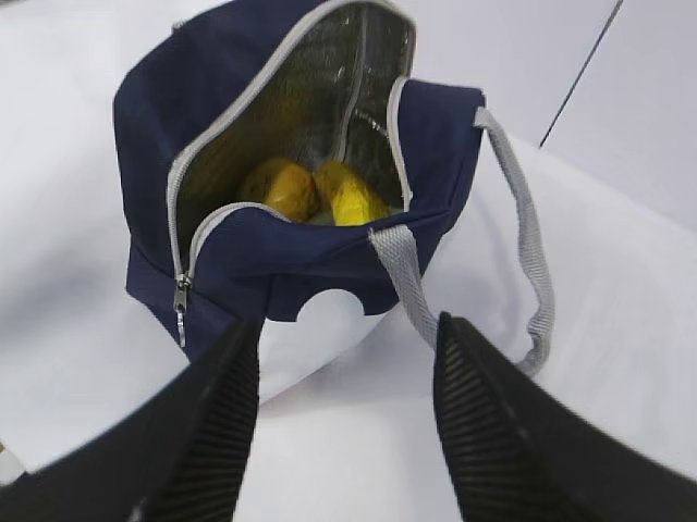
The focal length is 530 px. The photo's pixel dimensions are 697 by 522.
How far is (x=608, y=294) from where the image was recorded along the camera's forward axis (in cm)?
51.5

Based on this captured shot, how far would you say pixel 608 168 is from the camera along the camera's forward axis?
0.618 metres

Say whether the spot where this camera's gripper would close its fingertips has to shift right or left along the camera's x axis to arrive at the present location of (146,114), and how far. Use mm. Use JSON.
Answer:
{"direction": "left", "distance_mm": 107}

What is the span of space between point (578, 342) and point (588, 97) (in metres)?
0.281

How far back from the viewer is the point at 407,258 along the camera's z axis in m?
0.243

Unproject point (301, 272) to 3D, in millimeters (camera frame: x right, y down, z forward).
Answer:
(-24, 15, 254)

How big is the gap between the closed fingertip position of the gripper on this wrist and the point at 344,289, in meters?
0.169

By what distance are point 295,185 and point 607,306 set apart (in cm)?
31.4

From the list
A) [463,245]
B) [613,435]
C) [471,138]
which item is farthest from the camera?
[463,245]

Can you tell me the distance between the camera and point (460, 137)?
290 mm

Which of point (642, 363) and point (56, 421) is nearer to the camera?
point (56, 421)

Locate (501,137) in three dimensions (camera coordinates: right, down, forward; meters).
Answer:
(0.084, -0.057, 0.298)

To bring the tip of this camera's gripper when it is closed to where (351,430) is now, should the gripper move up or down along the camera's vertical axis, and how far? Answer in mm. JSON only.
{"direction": "down", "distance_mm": 111}

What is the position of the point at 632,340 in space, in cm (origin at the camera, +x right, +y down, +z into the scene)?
(25.2, 9.0, 48.1)

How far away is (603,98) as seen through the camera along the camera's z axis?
1.910ft

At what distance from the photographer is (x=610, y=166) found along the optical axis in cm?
61.7

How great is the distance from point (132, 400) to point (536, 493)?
0.368m

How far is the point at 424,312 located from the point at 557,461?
188 millimetres

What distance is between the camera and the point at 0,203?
46.6 centimetres

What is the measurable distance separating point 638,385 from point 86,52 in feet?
2.207

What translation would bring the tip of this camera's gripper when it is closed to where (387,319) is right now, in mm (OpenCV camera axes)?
(32, 42, 335)

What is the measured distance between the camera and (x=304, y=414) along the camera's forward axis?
38.7 centimetres

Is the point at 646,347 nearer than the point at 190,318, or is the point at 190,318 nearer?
the point at 190,318

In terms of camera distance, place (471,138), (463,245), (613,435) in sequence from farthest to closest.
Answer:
1. (463,245)
2. (613,435)
3. (471,138)

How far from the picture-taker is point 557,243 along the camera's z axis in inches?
21.74

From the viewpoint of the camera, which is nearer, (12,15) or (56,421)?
(56,421)

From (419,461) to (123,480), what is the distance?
13.60 inches
